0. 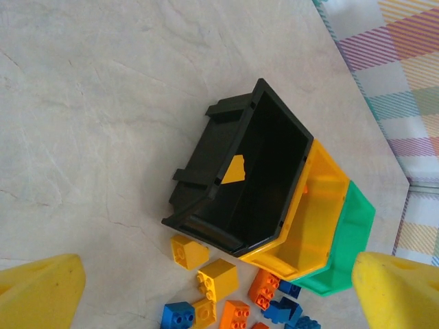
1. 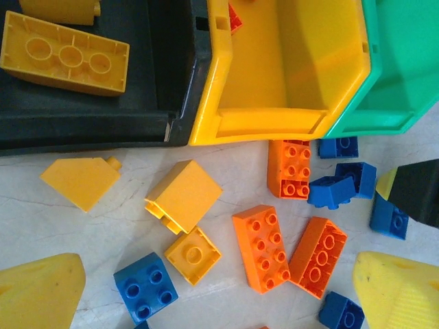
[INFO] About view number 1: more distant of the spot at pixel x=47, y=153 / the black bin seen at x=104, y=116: The spot at pixel x=47, y=153
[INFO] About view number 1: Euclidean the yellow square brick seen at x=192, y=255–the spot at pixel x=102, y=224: 3 inches
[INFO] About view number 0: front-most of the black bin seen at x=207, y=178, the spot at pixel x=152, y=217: The black bin seen at x=207, y=178
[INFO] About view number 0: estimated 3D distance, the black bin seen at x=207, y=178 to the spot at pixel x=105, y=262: 5 inches
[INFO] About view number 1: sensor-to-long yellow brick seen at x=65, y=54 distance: 6 inches
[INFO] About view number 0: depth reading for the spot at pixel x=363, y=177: 25 inches
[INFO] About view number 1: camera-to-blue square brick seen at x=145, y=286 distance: 7 inches
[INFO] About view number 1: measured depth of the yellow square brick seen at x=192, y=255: 8 inches
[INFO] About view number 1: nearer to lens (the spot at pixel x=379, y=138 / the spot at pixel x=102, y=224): The spot at pixel x=102, y=224
